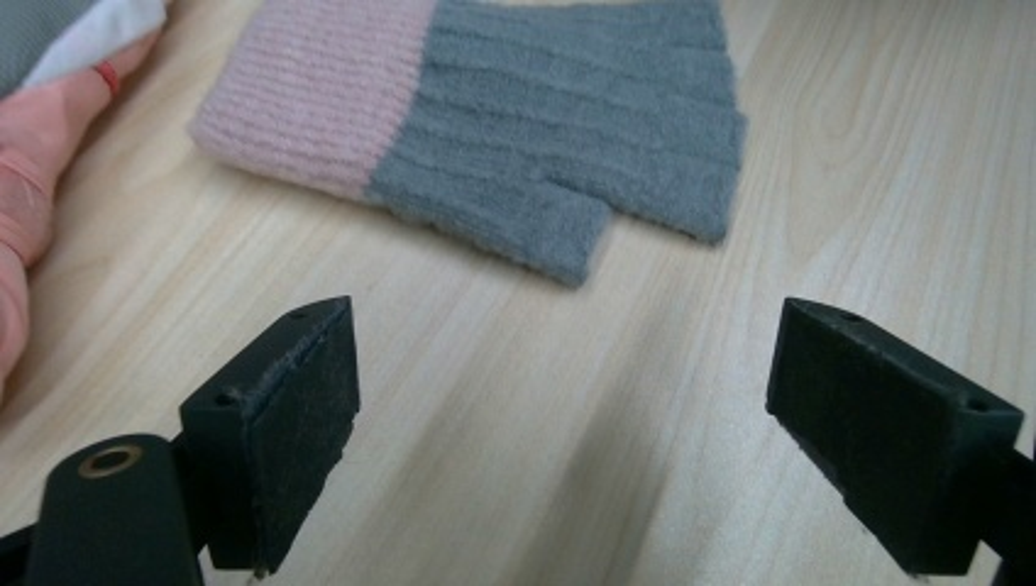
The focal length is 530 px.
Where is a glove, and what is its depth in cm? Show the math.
Position in the image: (502, 120)
Edge pixels: (199, 142), (741, 142)
Span in pixels = 741 - 199 = 542 px
Real span ≈ 16.1 cm
Distance from the camera = focal length · real span / span in pixels = 530 · 16.1 / 542 = 15.7 cm
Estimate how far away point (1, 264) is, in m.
0.122
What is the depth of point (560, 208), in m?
0.151
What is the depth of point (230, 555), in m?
0.065
